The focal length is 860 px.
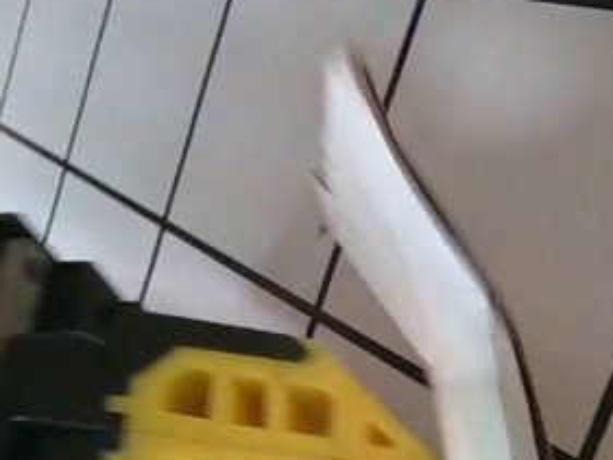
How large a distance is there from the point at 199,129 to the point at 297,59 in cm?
5.7

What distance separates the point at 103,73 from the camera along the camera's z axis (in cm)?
39.8

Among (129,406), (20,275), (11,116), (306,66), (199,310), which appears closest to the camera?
(129,406)

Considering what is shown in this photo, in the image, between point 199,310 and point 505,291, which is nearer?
point 505,291

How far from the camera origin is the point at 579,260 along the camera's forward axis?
0.630 feet

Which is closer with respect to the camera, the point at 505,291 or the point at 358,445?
the point at 358,445

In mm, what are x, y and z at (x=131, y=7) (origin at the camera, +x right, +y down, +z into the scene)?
(-74, -94, 387)

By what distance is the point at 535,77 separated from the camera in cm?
21.2

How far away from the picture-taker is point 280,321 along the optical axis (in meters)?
0.271

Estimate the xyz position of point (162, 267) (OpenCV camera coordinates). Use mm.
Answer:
(-54, 15, 331)

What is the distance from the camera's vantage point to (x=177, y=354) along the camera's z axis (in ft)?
0.563

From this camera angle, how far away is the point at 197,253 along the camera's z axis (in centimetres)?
31.4

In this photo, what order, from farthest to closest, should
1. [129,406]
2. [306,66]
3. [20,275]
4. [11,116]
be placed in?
1. [11,116]
2. [306,66]
3. [20,275]
4. [129,406]

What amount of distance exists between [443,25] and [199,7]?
13.3 centimetres

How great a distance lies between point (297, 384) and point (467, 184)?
7.9 cm

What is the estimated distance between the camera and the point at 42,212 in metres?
0.424

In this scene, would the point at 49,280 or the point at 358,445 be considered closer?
the point at 358,445

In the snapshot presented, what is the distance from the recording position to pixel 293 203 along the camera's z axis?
276 mm

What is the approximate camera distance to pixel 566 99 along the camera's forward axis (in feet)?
0.668

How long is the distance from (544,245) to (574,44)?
0.157 feet

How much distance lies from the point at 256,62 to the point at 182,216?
0.063 metres

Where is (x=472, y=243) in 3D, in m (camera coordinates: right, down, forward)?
(0.042, 0.003, 0.217)

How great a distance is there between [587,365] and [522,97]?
0.227ft
